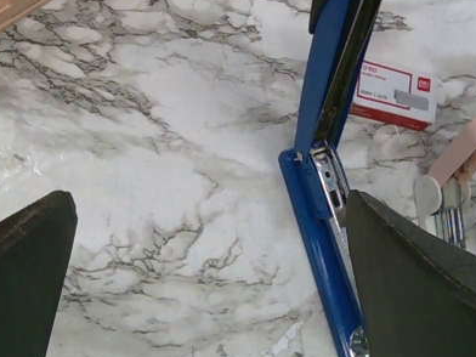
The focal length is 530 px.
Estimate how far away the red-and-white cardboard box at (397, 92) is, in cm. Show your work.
True span ≈ 3.8 cm
Edges: (390, 123), (403, 70)
Span in the image = √((403 − 390)² + (123 − 70)²) = 55 px
Depth = focal length × true span ÷ span in the image = 530 × 3.8 ÷ 55 = 36.6 cm
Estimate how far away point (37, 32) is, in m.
0.308
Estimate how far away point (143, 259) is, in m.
0.305
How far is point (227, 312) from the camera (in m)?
0.315
